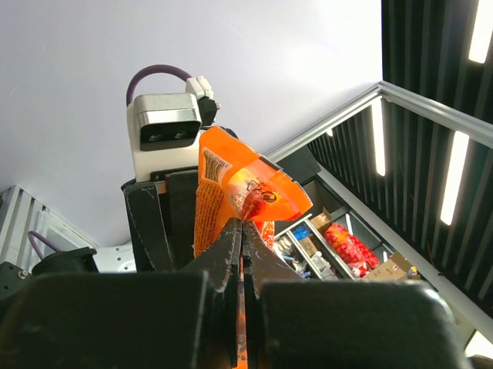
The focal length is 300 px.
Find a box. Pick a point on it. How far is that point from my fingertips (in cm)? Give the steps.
Where the fingertips would meet: pixel (243, 226), depth: about 14.9 cm
Box: pixel (322, 221), depth: about 422.2 cm
Ahead = object depth - fingertip depth = 422.2 - 14.9 = 407.3 cm
Right of the fingertips: about 105.2 cm
Down from the fingertips: about 45.5 cm
Distance = sqrt(ahead^2 + right^2 + down^2) = sqrt(407.3^2 + 105.2^2 + 45.5^2) = 423.1 cm
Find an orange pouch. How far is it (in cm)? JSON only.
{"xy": [242, 186], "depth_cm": 13.8}
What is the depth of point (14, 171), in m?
0.616
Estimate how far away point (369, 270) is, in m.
3.639
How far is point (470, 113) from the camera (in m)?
2.059
